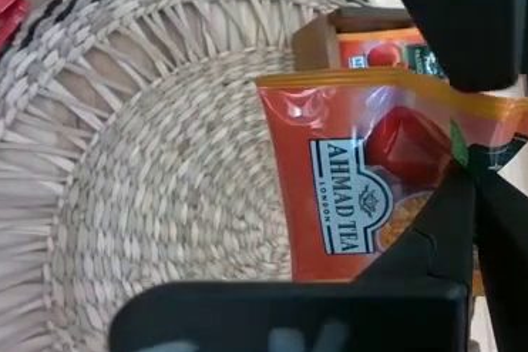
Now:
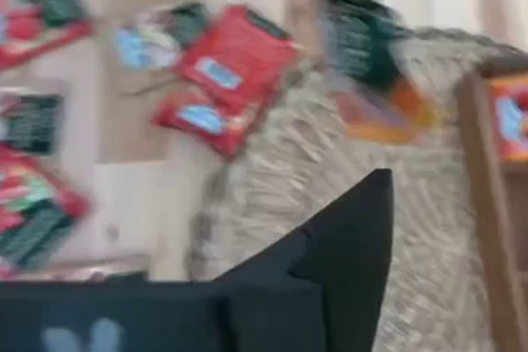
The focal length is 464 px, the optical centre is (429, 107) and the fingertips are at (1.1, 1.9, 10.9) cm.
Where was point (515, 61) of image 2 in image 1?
[367, 15]
